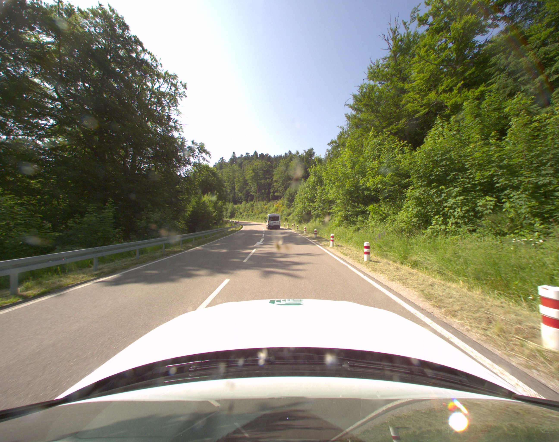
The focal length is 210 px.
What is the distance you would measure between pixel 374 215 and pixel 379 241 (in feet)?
15.5

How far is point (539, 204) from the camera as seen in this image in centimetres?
610

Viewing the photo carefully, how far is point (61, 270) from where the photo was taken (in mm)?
7116

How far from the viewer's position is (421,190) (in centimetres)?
908

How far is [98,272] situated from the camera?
6499 millimetres

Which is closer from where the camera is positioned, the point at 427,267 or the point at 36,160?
the point at 427,267

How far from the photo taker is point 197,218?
115 ft

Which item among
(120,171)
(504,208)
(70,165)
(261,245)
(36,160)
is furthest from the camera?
(120,171)

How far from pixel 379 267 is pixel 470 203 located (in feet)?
15.3

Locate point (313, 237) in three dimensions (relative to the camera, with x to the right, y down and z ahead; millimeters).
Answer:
(2563, 1452, 17626)

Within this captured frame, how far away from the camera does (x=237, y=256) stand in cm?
907

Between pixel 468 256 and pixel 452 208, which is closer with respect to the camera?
pixel 468 256

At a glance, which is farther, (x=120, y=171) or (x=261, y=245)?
(x=120, y=171)

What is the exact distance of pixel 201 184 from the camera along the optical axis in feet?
194

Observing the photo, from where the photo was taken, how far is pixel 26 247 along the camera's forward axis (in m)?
6.99

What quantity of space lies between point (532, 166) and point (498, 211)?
7.01 ft

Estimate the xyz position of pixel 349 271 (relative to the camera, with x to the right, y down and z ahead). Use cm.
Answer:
(197, 152, 621)

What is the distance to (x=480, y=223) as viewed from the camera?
737 cm

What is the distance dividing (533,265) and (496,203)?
530cm

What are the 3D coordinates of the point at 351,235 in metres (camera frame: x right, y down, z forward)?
(4.66, 1.06, 14.37)

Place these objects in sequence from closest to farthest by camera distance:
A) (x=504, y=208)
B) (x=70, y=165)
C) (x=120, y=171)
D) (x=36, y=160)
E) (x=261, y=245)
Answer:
1. (x=504, y=208)
2. (x=261, y=245)
3. (x=36, y=160)
4. (x=70, y=165)
5. (x=120, y=171)

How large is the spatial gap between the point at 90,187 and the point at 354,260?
80.8 feet

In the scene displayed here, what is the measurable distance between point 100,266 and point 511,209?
47.3 feet
